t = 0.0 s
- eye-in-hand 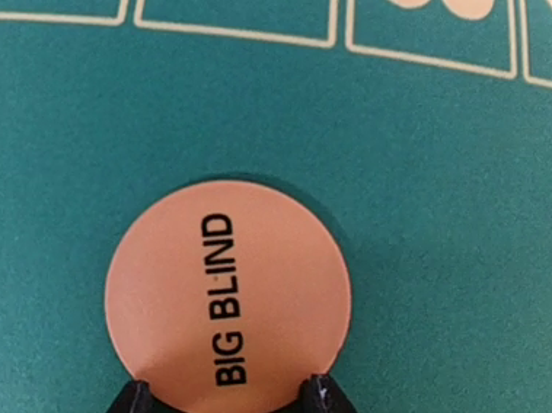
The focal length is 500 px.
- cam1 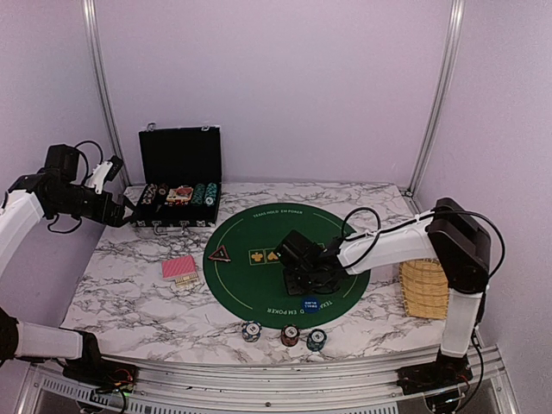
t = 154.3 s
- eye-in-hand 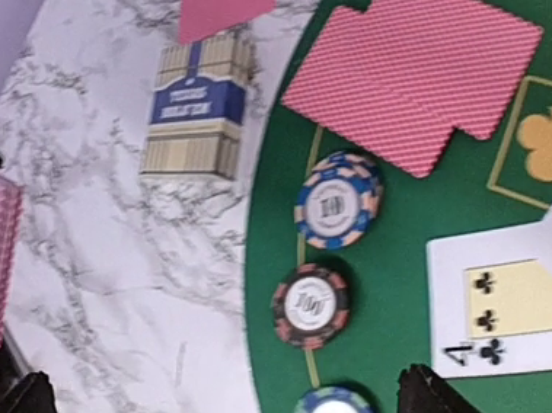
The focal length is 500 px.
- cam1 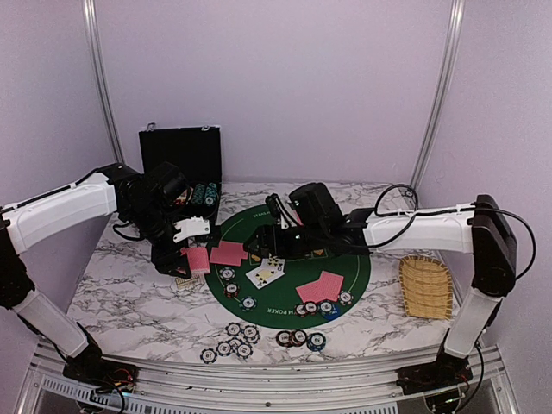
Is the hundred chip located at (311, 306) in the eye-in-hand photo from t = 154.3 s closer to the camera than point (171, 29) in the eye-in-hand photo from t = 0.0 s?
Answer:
No.
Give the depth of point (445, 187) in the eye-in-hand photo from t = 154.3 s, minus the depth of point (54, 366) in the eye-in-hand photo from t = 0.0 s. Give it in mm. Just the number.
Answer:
130
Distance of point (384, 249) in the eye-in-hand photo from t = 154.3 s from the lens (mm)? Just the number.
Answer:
237
